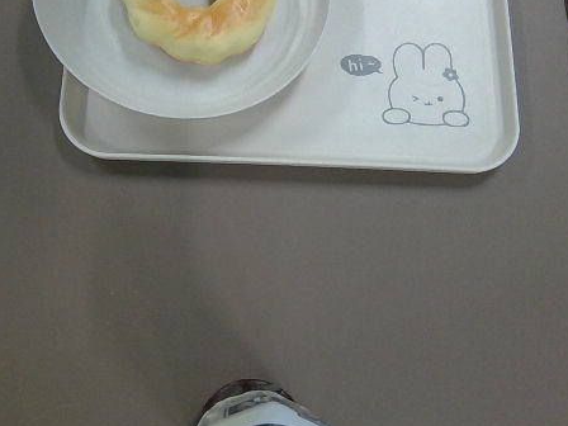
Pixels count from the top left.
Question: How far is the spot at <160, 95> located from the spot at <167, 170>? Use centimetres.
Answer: 5.1 centimetres

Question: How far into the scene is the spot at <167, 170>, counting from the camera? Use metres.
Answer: 0.388 metres

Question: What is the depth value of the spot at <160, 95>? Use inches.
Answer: 15.4 inches

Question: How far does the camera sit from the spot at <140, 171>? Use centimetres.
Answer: 38.6 centimetres

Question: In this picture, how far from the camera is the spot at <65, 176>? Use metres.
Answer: 0.380 metres

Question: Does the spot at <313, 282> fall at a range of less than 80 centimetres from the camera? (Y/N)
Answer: Y

